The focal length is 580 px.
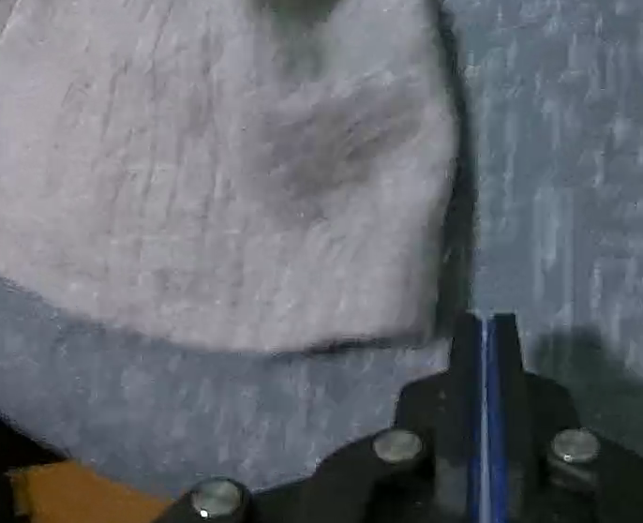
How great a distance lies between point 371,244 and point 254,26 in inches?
4.07

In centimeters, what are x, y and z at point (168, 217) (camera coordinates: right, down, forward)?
(-6.8, -1.7, 24.7)

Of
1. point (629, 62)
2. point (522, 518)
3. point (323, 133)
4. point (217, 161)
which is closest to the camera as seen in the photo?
point (522, 518)

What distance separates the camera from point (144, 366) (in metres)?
0.251

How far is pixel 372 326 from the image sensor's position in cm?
18.3

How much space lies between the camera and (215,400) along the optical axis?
8.87 inches

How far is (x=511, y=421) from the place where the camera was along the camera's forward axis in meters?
0.085

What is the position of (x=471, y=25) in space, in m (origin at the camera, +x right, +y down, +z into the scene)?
(0.049, -0.081, 0.181)

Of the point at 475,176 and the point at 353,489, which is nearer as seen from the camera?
the point at 353,489

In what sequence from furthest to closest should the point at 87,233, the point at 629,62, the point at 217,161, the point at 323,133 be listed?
the point at 87,233 > the point at 217,161 > the point at 323,133 > the point at 629,62

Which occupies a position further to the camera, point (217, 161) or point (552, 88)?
point (217, 161)

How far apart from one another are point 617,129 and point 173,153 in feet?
0.597

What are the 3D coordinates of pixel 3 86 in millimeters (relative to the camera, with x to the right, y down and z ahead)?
(-247, -116, 373)

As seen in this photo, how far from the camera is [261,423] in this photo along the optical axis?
21.0 cm

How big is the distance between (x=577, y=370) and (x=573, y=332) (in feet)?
0.036

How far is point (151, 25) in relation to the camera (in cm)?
26.9

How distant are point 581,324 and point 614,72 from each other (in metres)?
0.077

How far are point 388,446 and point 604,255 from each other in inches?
3.88

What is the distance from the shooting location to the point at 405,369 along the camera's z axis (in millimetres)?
175

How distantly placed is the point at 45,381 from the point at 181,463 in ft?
0.401

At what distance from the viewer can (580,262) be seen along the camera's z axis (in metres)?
0.151

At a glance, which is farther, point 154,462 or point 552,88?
point 154,462

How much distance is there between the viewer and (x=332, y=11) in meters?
0.209
